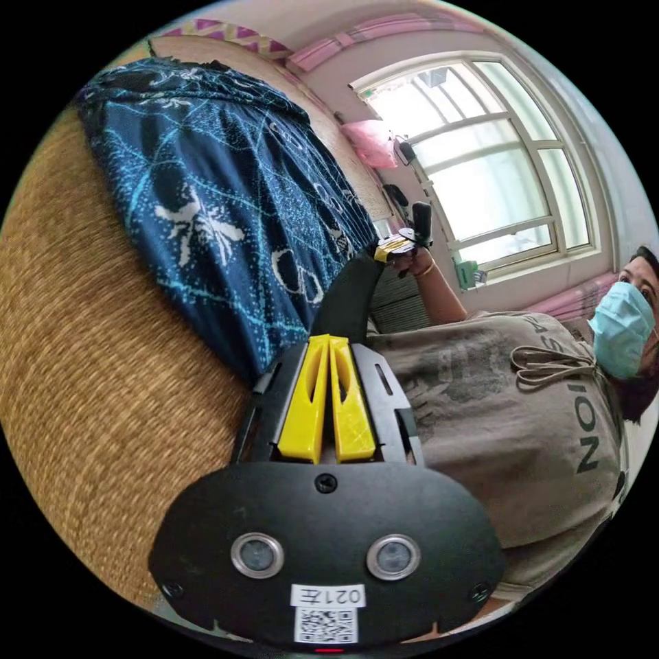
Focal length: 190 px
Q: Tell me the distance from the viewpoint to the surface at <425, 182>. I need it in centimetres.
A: It's roughly 164.3 cm from the lens.
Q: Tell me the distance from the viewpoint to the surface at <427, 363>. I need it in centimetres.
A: Around 34.5 cm.
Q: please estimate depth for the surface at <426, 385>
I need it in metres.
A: Close to 0.316 m.
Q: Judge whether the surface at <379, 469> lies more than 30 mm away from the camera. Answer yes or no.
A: yes
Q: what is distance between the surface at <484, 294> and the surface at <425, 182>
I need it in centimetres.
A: Around 159.0 cm.
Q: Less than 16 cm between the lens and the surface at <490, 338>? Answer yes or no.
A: no
